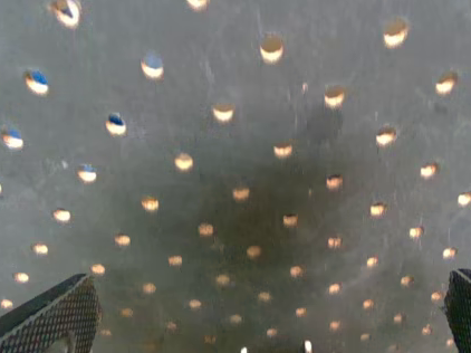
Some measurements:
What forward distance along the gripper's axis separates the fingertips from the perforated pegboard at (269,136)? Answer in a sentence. Along the gripper's pointing direction, the perforated pegboard at (269,136) lies ahead of the fingertips by 1.6cm.
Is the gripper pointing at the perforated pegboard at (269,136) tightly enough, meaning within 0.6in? No
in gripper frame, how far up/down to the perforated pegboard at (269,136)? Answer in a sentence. The TCP, moving up or down in the tool frame to center on the perforated pegboard at (269,136), needs to go 3.9cm up.
